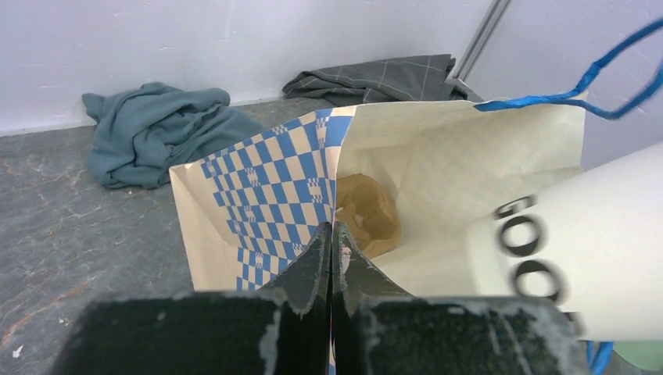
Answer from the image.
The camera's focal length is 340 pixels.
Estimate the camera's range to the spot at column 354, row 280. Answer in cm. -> 8.5 cm
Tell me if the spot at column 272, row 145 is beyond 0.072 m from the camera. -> yep
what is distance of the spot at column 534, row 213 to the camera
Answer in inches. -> 5.7 in
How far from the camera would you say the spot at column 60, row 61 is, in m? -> 0.469 m
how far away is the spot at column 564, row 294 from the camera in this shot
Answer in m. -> 0.131 m
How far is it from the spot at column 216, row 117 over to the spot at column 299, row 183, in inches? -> 15.3 in
